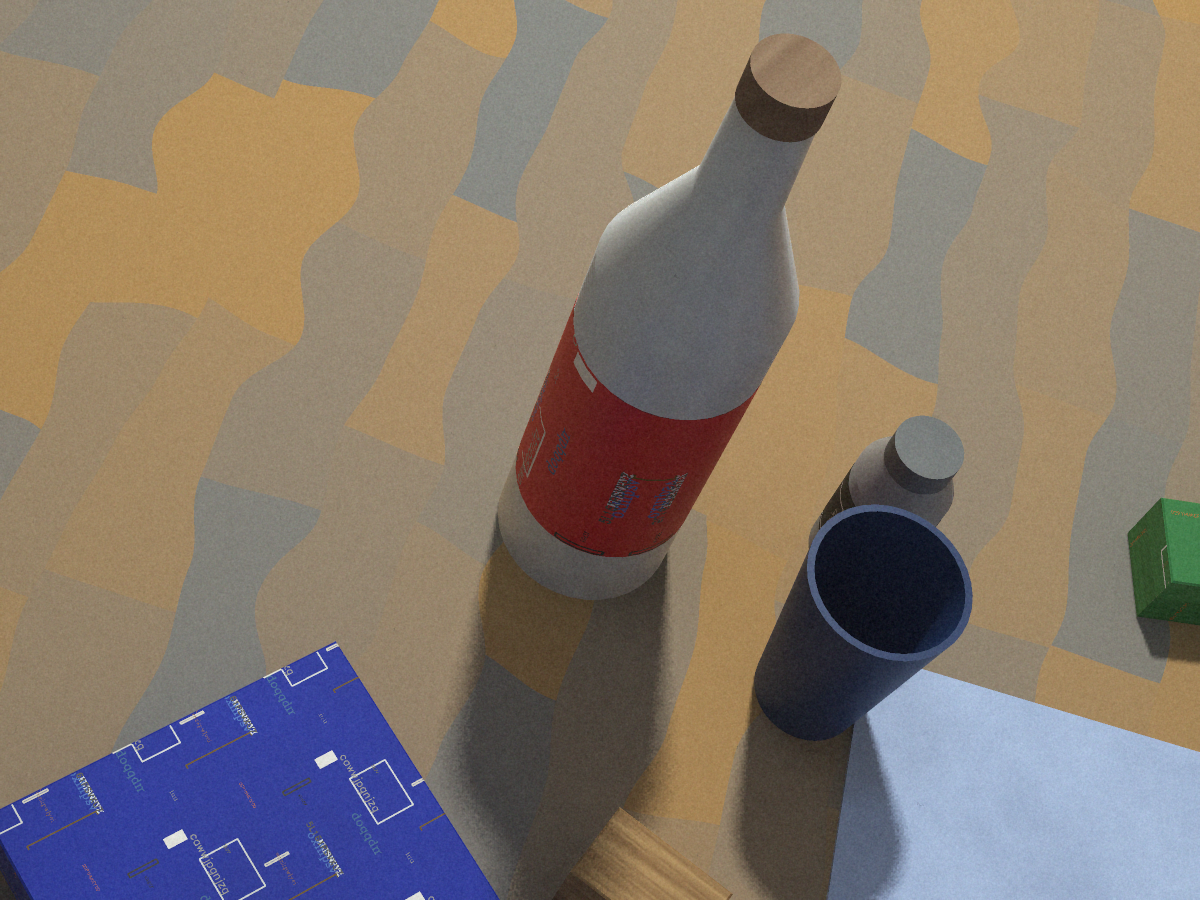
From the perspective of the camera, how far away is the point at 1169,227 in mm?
1077

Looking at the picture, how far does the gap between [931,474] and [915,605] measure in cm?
5.3

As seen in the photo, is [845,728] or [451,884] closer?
[451,884]

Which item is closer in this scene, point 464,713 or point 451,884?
point 451,884

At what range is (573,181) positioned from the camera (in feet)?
3.291

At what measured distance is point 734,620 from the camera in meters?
0.903

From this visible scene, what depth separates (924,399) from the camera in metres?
0.986

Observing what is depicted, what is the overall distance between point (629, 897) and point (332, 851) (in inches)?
4.39

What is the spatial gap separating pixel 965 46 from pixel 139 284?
46.0 centimetres

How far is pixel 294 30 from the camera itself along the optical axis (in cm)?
101.0

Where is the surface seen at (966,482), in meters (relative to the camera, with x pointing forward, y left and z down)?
(0.967, -0.169, 0.015)

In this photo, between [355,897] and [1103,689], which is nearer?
[355,897]

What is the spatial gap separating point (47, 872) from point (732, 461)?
353mm

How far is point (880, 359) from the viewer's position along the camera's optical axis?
992 millimetres

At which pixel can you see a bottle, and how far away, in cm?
(668, 342), 73.1 cm

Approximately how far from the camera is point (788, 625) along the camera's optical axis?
2.716ft

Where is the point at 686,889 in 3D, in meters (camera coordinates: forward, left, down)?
(0.789, -0.032, 0.165)

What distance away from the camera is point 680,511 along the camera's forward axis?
2.764 feet
